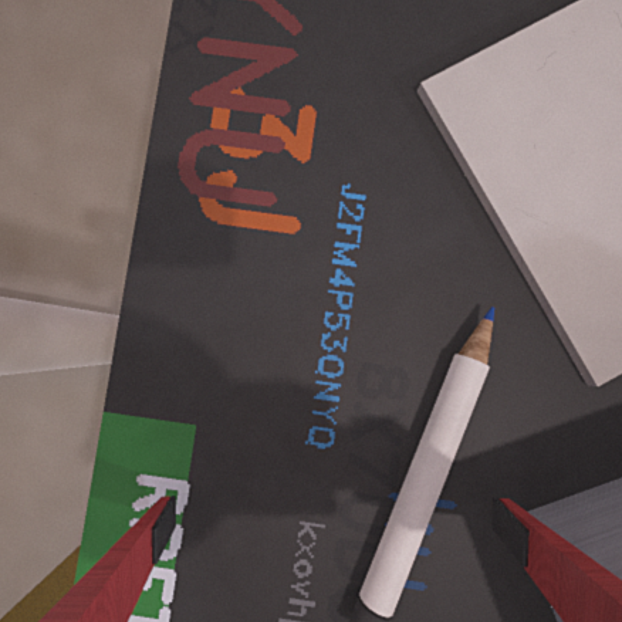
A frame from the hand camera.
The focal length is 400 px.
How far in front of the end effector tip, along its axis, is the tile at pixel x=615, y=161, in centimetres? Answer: 1.5
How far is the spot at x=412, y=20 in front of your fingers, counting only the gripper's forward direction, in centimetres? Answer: 2.5
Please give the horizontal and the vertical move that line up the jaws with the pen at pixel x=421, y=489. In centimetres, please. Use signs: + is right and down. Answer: [2.3, -0.8]
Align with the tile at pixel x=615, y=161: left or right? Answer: right
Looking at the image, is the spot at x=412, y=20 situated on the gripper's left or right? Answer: right
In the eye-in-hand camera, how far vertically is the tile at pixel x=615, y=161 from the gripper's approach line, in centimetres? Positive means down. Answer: -10.1
